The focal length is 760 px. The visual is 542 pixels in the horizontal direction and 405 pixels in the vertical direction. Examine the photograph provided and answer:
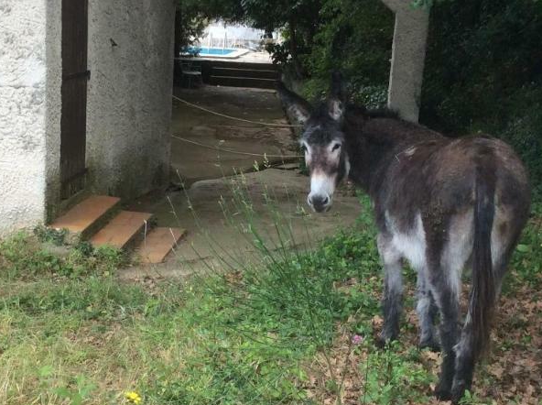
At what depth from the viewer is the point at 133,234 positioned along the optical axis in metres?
6.78

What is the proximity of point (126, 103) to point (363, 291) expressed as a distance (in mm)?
4030

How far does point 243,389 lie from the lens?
3.68 meters

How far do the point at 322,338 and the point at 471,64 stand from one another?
24.6 ft

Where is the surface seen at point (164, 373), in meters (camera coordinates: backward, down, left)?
(-3.89, 0.87, 0.55)

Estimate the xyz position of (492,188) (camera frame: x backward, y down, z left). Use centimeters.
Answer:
(-353, -7, -98)

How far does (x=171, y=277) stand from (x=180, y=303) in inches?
35.7

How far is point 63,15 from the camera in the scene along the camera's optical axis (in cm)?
624

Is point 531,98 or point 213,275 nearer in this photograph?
point 213,275

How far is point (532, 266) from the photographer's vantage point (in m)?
5.71

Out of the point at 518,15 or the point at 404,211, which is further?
the point at 518,15

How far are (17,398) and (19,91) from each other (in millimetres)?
2984

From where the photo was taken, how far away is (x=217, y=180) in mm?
10338

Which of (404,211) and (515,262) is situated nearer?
(404,211)

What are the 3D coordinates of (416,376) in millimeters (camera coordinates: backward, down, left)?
(-4080, 897, -744)

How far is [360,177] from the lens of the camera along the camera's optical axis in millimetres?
4621

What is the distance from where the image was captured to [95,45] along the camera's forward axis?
712 cm

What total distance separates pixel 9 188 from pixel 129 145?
246cm

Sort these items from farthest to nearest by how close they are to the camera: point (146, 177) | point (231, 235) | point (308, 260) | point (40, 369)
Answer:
point (146, 177)
point (231, 235)
point (308, 260)
point (40, 369)

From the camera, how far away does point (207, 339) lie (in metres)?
4.32

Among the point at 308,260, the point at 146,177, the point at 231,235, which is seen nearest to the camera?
the point at 308,260

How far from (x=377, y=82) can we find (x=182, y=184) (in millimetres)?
5660

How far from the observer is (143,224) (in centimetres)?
703
